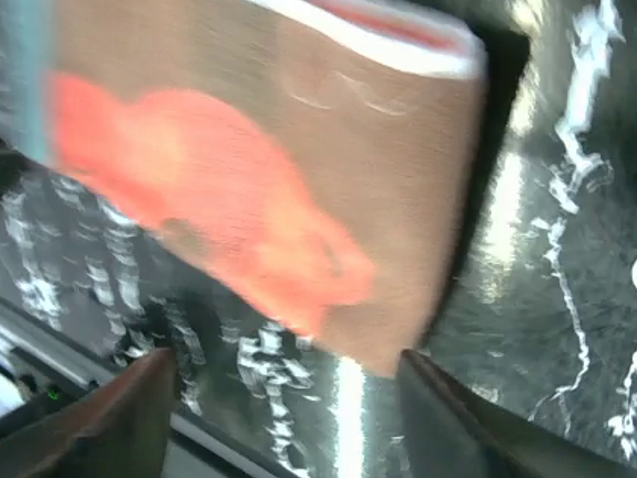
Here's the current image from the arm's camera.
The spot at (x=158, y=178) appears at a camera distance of 0.280 meters.
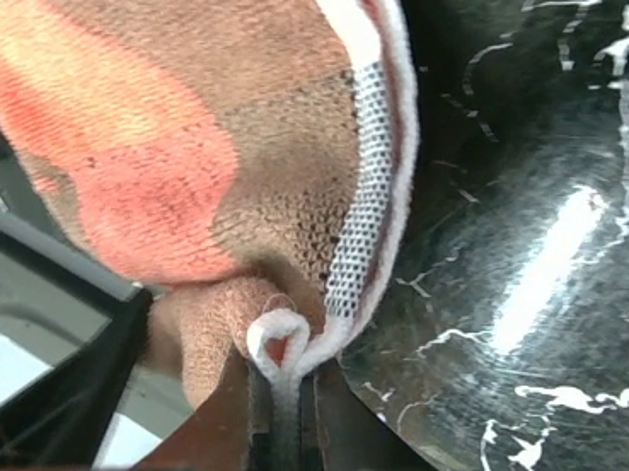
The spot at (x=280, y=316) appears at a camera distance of 0.125 meters.
